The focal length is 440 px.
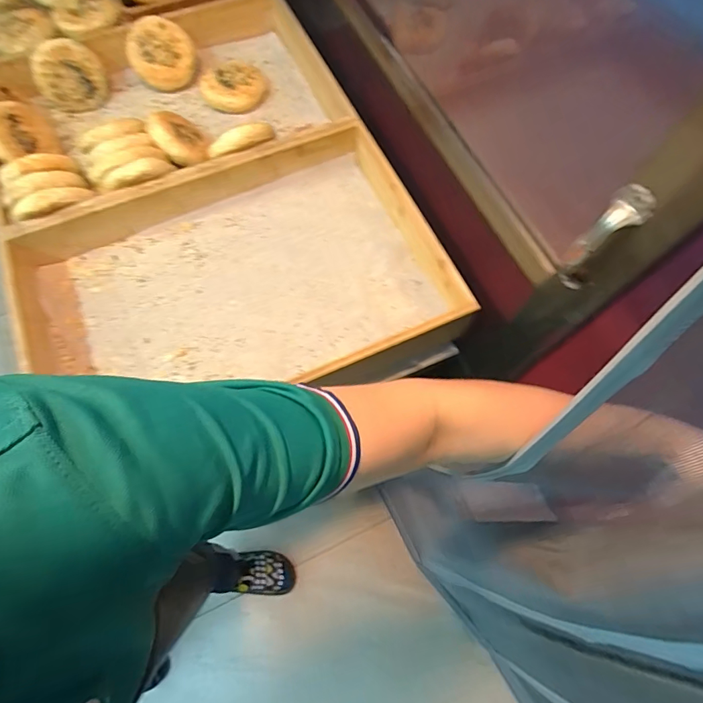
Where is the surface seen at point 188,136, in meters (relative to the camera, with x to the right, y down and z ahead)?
(-0.294, -0.387, 0.789)

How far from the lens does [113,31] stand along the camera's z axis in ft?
2.90

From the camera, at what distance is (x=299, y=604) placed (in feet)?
4.33

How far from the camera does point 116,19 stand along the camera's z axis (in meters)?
0.96

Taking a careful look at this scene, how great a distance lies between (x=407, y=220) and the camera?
2.384 feet

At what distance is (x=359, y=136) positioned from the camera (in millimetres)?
768

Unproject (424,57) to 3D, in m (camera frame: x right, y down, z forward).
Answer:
(0.155, -0.626, 0.932)

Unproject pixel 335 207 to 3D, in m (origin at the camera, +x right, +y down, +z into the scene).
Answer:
(-0.029, -0.264, 0.803)

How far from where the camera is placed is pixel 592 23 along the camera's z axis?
764mm

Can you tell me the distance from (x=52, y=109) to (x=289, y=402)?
1.02 meters

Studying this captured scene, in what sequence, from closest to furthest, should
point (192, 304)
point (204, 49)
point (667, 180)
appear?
point (667, 180), point (192, 304), point (204, 49)

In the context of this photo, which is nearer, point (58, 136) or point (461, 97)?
point (461, 97)

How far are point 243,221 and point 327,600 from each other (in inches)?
44.39

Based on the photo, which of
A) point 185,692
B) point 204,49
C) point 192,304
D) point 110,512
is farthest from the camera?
point 185,692

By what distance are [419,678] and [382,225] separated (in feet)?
4.07

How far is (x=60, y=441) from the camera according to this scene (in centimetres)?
17.3

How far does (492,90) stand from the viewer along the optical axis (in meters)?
0.81

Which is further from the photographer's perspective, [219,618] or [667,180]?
[219,618]

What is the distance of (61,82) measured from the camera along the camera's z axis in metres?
0.88

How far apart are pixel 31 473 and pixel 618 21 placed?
102.9 centimetres

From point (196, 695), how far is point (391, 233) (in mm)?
1346

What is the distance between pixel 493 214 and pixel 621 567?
423 mm

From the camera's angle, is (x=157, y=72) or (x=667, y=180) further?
(x=157, y=72)
